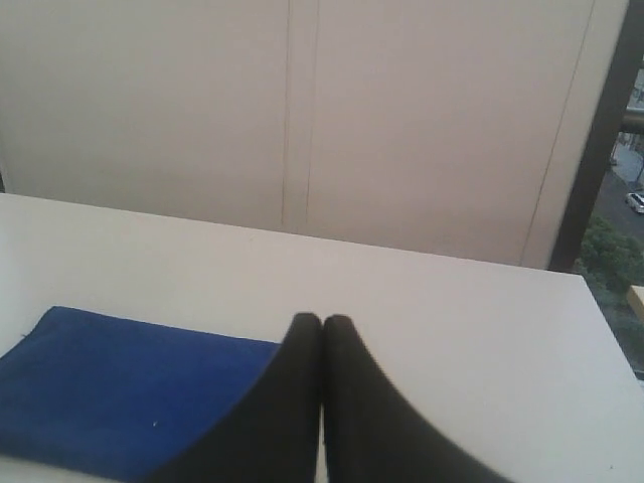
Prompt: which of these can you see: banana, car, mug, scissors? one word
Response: Car

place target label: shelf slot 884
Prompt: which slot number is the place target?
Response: Slot 884

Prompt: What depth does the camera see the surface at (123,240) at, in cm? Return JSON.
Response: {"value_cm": 78.4}

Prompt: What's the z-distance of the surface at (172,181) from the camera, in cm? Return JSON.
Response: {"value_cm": 123.5}

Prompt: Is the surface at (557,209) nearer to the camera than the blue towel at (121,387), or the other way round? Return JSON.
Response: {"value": "blue towel at (121,387)"}

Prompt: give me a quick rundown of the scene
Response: A dark blue cloth lies flat on a white tabletop, with the dark gripper reaching in from the bottom edge. Behind the table is a plain pale panel with a vertical seam. At the right edge there's a view outside with greenery and a white car.

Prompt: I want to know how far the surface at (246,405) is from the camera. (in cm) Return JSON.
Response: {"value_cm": 7.8}

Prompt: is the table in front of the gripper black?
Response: No, it's white.

